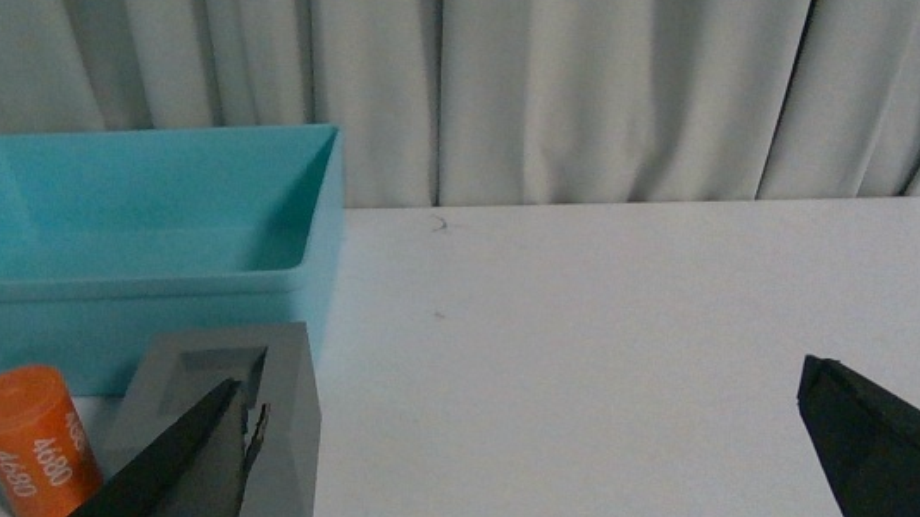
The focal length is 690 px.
The end effector points straight at the square-recess cube near [288, 436] after shifting 84 millimeters to the left and 184 millimeters down.
Ignoring sideways offset, the square-recess cube near [288, 436] is ahead of the fingertips along the approach axis by 162 millimeters.
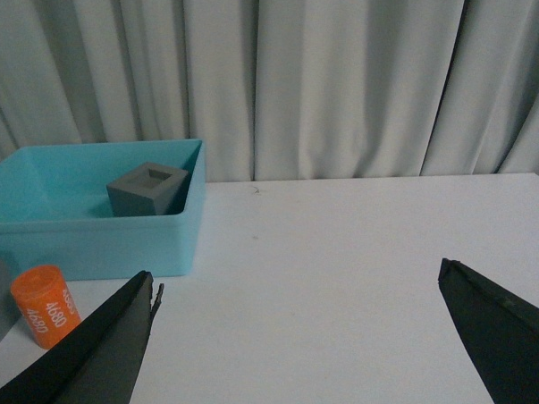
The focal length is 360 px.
The end effector points straight at the orange cylinder near [46, 305] after shifting 216 millimeters to the left and 202 millimeters down.
Ignoring sideways offset, the orange cylinder near [46, 305] is ahead of the fingertips along the approach axis by 172 millimeters.
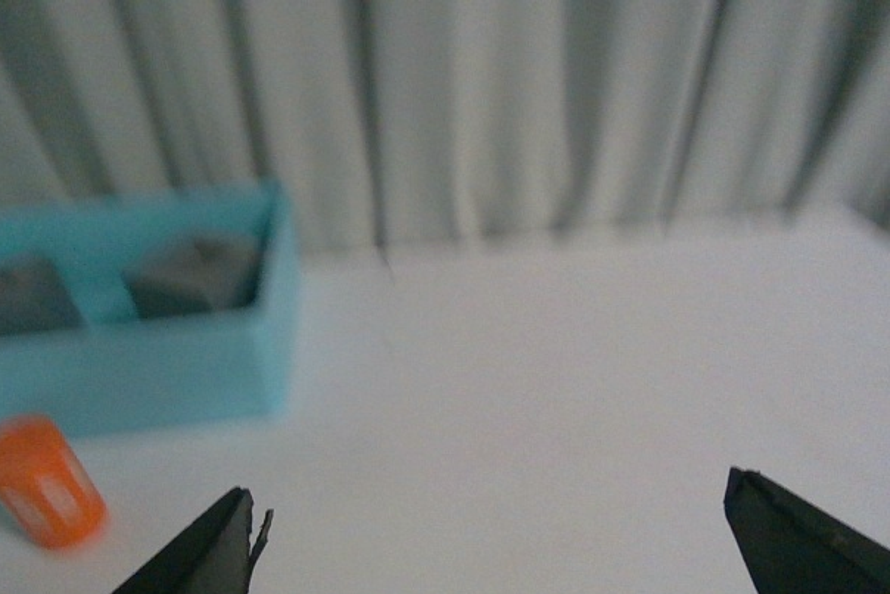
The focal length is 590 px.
Ignoring sideways offset, the cylinder near [40, 481] is ahead of the fingertips along the approach axis by 181 millimeters.
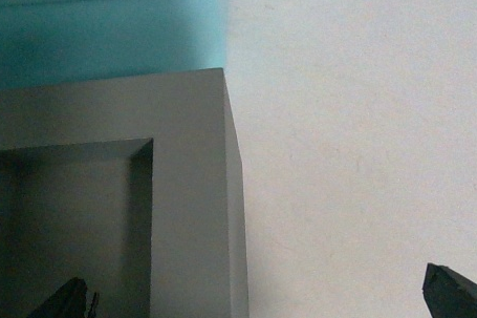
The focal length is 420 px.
Ignoring sideways offset, the square-recess cube near [185, 194] is ahead of the fingertips along the approach axis by 20 millimeters.
